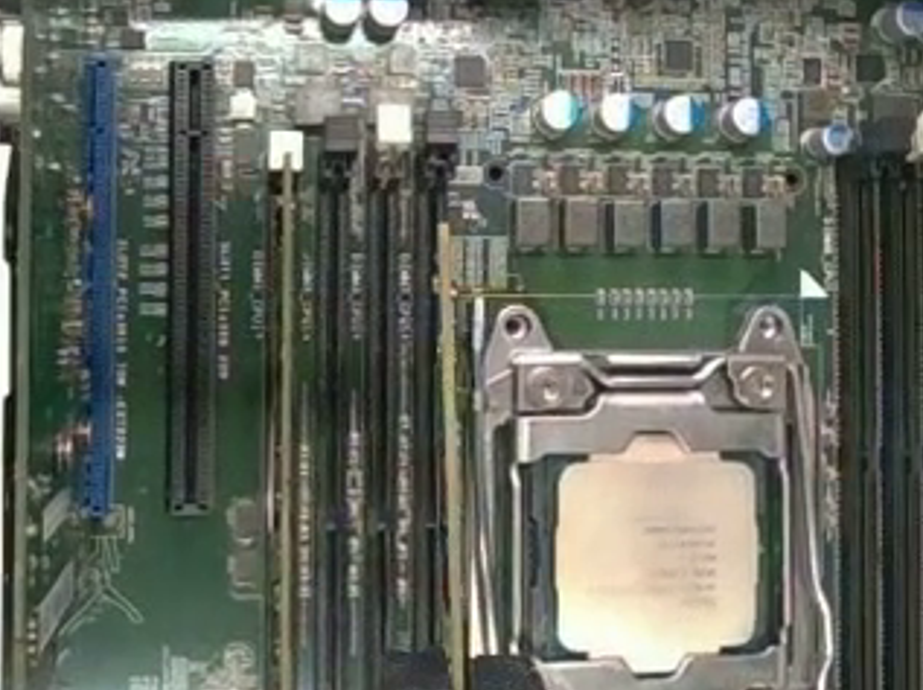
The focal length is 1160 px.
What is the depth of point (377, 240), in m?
0.239
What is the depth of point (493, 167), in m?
0.244
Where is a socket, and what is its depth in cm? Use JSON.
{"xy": [662, 537], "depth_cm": 23.9}
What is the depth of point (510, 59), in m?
0.246
